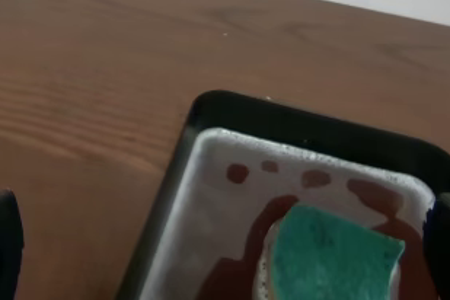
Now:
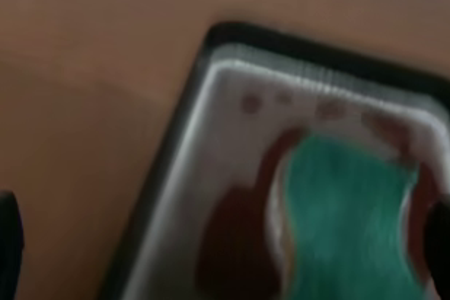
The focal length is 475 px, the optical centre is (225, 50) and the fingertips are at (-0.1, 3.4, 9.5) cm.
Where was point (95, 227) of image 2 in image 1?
out of view
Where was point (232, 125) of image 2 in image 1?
[219, 197]
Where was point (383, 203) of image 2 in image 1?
[372, 273]
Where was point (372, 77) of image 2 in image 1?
[355, 143]
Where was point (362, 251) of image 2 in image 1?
out of view
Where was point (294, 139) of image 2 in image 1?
[281, 208]
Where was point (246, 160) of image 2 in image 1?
[234, 233]
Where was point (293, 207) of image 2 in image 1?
[281, 281]
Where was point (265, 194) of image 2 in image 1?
[254, 268]
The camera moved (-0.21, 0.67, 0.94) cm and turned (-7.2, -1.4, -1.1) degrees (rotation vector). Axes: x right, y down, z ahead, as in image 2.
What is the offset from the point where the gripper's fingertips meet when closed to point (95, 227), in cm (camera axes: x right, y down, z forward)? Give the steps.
Match in image 1: out of view, so can't triangulate
Estimated depth ~ 24.2 cm
Right of the camera = (x - centre x) * depth / focal length = (95 - 225) * 24.2 / 475 = -6.6 cm
Down from the camera = (y - centre y) * depth / focal length = (227 - 50) * 24.2 / 475 = 9.0 cm
Offset = (right, down, depth) - fingertips = (-6.6, 9.0, 24.2) - (-0.1, 3.4, 9.5) = (-6.5, 5.6, 14.7) cm
Is that point where the fingertips would close? no
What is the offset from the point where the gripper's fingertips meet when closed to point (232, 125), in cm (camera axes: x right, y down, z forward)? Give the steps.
Match in image 1: (219, 197)
Lens distortion: small
Corrected for the turn = (219, 197) rotated by (7.2, 1.4, 1.1) degrees = (228, 134)
Parallax in y = 134 - 125 = 9 px, too small to triangulate
Estimated depth ~ 29.9 cm
Right of the camera = (x - centre x) * depth / focal length = (232 - 225) * 29.9 / 475 = 0.4 cm
Down from the camera = (y - centre y) * depth / focal length = (125 - 50) * 29.9 / 475 = 4.7 cm
Offset = (right, down, depth) - fingertips = (0.4, 4.7, 29.9) - (-0.1, 3.4, 9.5) = (0.5, 1.3, 20.4) cm
Is that point where the fingertips would close? no
